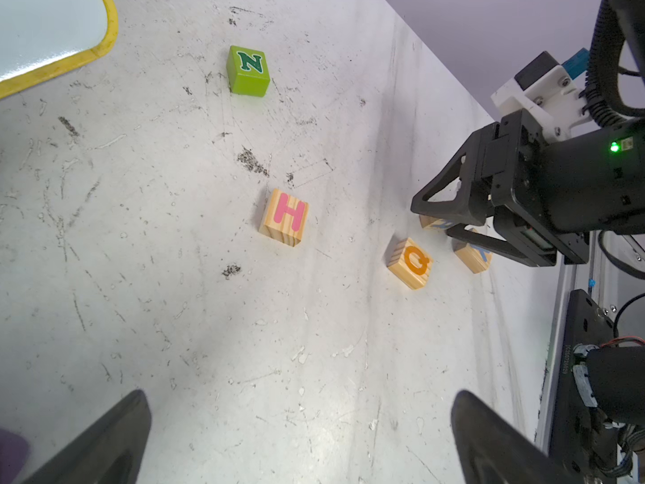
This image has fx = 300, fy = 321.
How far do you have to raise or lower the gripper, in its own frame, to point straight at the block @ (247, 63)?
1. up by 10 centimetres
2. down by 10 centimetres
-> 1
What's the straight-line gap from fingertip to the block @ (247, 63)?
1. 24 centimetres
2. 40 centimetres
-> 1
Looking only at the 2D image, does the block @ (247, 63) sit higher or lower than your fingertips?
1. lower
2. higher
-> 2
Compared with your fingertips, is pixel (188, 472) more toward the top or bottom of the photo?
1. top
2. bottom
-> 2
